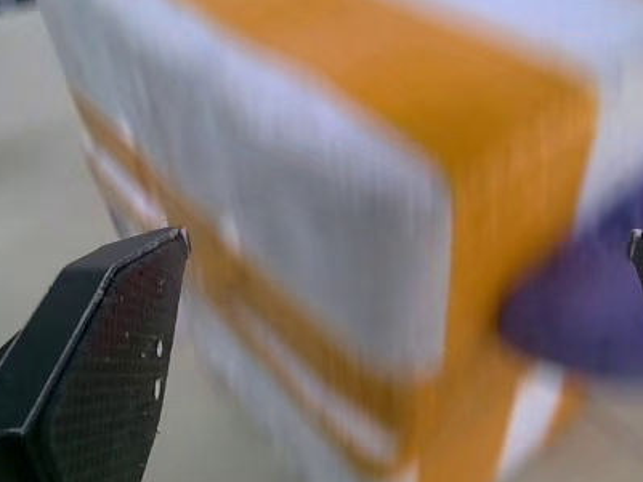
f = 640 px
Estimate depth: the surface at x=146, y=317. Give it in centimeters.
Around 8.4 centimeters.
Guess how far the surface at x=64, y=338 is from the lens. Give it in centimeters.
Around 6.6 centimeters.
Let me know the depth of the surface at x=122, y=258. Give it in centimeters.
Around 8.1 centimeters.
